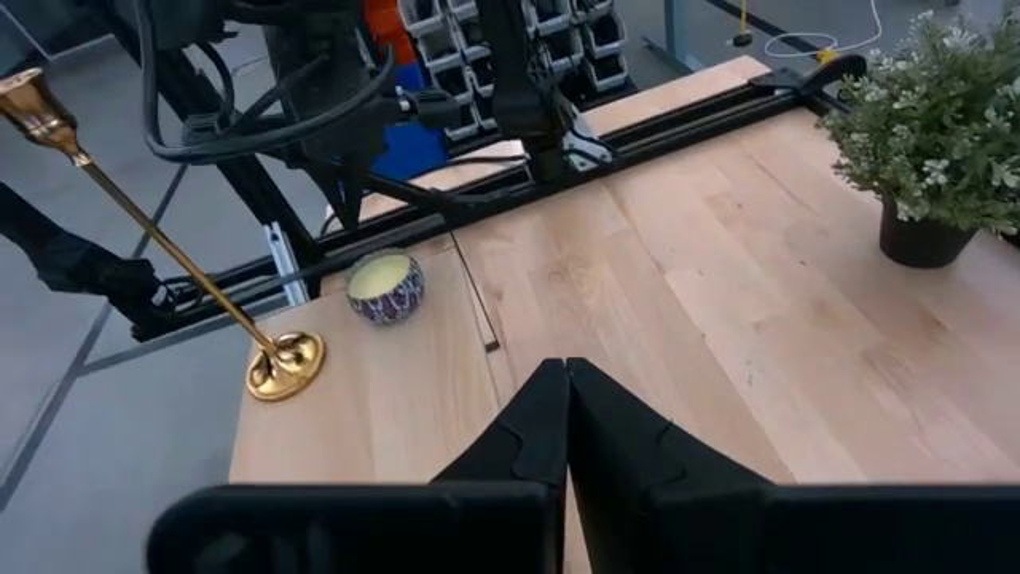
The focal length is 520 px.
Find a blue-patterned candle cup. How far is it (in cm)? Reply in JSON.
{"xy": [384, 278], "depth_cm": 40.6}
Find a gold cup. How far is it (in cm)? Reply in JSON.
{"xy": [284, 367], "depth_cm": 40.0}
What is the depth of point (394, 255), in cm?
42.4
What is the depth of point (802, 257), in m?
0.538
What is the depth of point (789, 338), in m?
0.479
